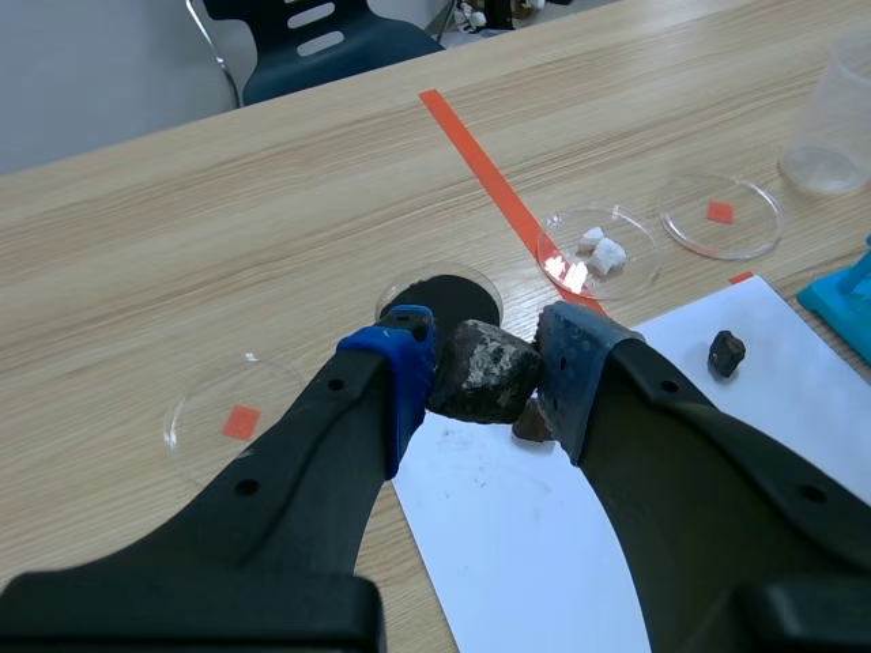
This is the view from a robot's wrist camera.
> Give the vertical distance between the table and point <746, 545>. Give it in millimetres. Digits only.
224
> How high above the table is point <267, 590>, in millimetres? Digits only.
248
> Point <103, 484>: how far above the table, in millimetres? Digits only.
0
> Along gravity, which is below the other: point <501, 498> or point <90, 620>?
point <501, 498>
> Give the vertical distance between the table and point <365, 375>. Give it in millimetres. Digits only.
214
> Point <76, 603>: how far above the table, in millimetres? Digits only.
249
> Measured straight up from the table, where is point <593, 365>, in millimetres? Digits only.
204
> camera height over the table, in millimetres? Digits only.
303
